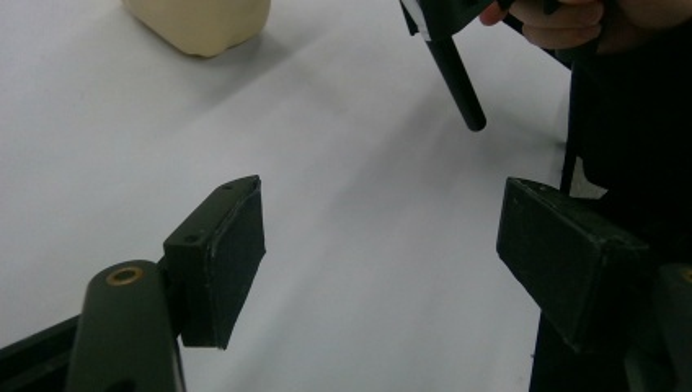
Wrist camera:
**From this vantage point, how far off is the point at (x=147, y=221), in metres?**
approximately 0.186 m

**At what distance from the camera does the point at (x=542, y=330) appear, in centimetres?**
approximately 24.0 cm

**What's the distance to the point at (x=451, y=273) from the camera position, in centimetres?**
approximately 23.9 cm

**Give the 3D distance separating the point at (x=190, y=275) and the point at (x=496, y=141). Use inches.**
approximately 12.5 in

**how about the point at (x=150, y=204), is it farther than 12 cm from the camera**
yes

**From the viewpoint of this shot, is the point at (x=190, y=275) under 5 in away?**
yes

